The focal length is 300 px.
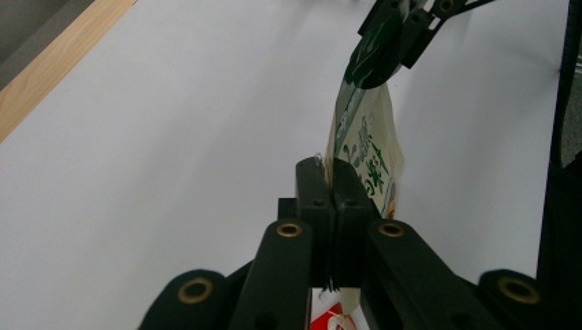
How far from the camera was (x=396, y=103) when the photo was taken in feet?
0.966

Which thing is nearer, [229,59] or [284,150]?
[284,150]

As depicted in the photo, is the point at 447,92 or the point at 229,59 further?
the point at 229,59

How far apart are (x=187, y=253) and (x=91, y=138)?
0.165m

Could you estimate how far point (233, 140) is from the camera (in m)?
0.290

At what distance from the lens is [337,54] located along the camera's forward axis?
32.7 cm

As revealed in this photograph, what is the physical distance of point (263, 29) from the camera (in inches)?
13.81

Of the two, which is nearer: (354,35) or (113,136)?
(113,136)

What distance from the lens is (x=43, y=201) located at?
0.908ft

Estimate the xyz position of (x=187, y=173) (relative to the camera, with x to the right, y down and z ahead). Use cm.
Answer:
(-9.6, 0.8, 27.8)

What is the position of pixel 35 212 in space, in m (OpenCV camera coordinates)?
(-0.236, 0.044, 0.273)

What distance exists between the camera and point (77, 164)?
291mm

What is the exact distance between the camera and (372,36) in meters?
0.113

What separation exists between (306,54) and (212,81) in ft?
0.351

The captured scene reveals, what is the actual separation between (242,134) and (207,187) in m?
0.062

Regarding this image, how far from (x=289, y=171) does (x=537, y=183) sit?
0.211 m

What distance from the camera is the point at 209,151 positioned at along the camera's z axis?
0.286 m
